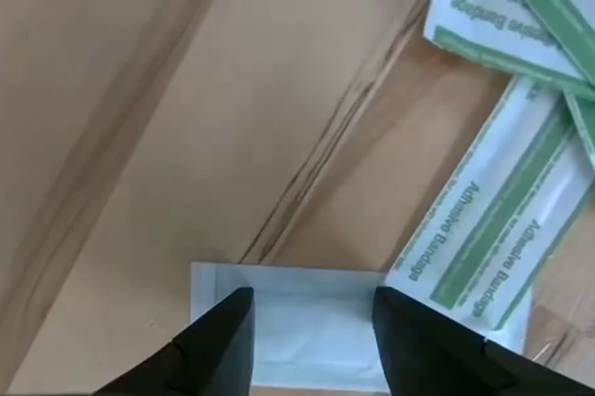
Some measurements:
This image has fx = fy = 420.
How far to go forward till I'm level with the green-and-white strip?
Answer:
0.012 m
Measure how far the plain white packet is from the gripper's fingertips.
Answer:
0.012 m
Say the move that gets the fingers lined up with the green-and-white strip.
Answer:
Right by 0.045 m, up by 0.011 m
